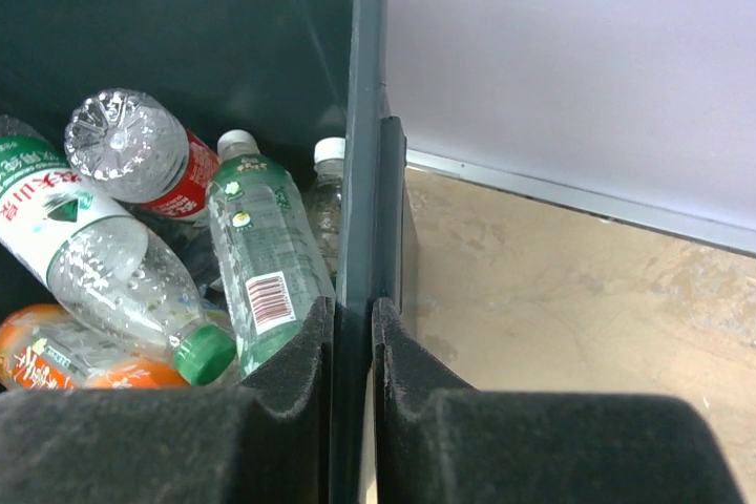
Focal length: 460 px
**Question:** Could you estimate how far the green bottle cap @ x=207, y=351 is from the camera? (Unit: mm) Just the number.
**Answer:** 223

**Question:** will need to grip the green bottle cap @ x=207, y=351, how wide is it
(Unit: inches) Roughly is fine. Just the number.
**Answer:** 1

